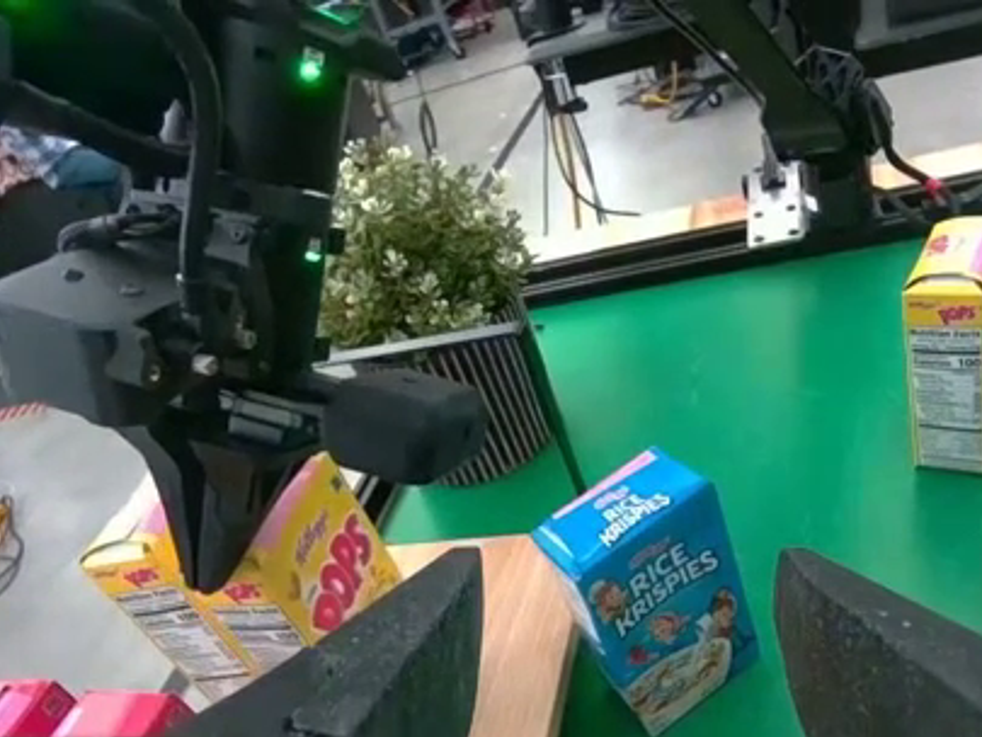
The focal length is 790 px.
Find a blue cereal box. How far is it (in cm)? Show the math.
Pixel: (636, 544)
Edges: (582, 632), (729, 548)
Span in pixels = sqrt((729 - 582)**2 + (632 - 548)**2) = 169 px
Actual span ~ 7.5 cm
Distance = focal length * actual span / span in pixels = 790 * 7.5 / 169 = 35.1 cm
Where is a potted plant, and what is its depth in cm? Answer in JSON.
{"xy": [425, 275], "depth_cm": 49.0}
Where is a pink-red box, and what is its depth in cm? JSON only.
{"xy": [6, 711], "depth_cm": 27.7}
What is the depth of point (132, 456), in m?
2.758
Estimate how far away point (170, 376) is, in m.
0.217
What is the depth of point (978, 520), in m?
0.420
